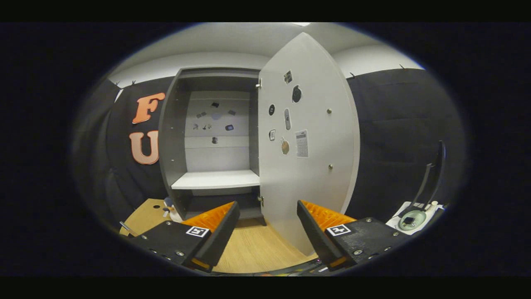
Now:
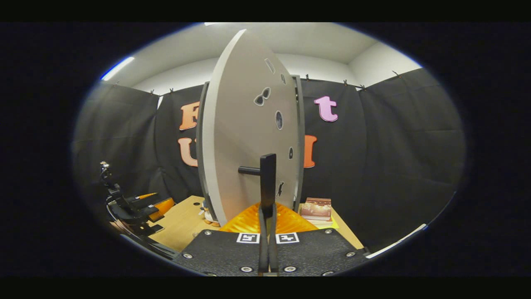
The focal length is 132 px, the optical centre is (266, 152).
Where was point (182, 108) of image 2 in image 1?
[138, 100]
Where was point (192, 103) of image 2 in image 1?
[150, 95]
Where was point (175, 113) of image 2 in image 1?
[130, 106]
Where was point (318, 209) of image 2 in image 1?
hidden
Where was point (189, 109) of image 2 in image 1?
[145, 101]
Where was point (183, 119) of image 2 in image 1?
[137, 112]
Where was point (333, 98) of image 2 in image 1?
hidden
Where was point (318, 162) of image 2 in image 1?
hidden
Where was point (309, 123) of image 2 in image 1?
hidden
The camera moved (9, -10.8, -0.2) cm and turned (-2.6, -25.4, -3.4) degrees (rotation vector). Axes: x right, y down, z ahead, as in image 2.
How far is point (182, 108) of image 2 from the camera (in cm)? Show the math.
In image 1: (138, 100)
Lens distortion: too large to triangulate
Estimated depth ≈ 88.7 cm
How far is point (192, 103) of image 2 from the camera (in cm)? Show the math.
In image 1: (150, 95)
Lens distortion: too large to triangulate
Estimated depth ≈ 89.3 cm
